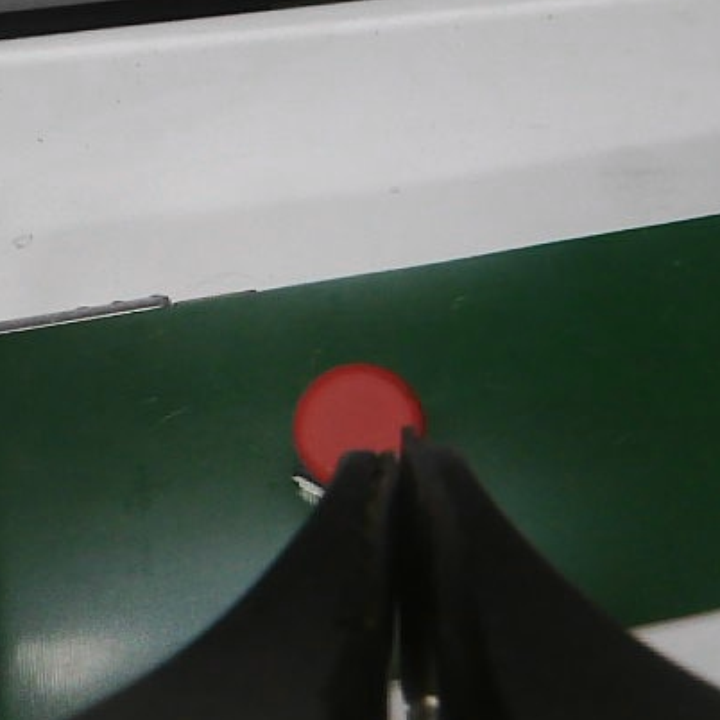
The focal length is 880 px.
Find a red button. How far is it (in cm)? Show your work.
Pixel: (359, 407)
Opposite edges: (294, 441), (410, 389)
Size in pixels = √((410 - 294)² + (441 - 389)²) = 127 px
True size ≈ 4.5 cm
Distance from the camera = focal length × true size / size in pixels = 880 × 4.5 / 127 = 31.2 cm
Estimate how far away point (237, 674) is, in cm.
6.6
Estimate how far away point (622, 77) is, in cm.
47.0
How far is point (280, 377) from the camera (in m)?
0.332
